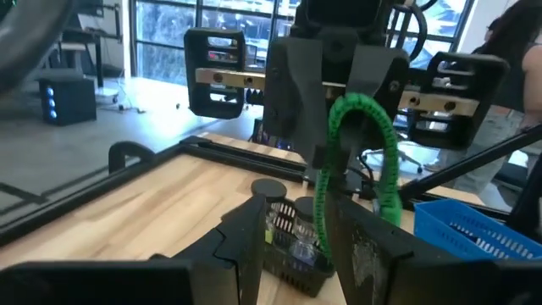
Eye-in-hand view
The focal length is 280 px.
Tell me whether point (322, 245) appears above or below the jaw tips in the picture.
below
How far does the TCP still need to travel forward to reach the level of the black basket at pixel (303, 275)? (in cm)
15.0
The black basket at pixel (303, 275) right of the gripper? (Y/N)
Y
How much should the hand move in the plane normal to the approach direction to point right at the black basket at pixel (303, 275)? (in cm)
right by 2.4 and down by 18.1
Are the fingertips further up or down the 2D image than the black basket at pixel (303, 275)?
up
